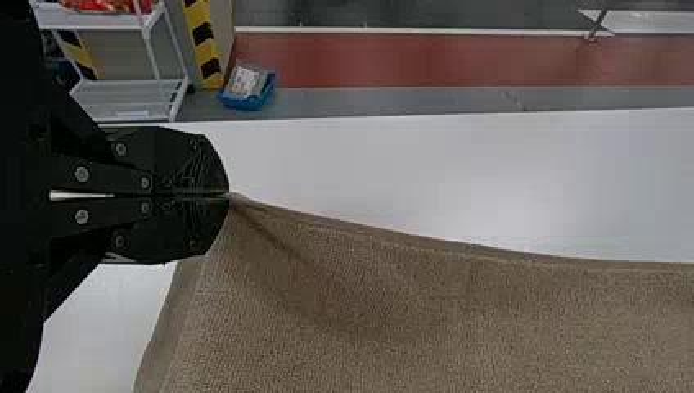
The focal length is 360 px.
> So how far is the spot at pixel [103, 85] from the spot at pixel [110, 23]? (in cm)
Around 55.7 cm.
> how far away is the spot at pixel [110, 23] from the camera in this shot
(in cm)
Around 142.8 cm.
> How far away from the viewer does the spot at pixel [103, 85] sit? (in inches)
Around 73.4 in.
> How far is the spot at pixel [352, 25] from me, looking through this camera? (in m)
Around 2.842 m.
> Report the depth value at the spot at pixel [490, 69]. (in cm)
Around 239.5 cm.
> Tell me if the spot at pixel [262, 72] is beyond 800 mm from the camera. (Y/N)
Y.
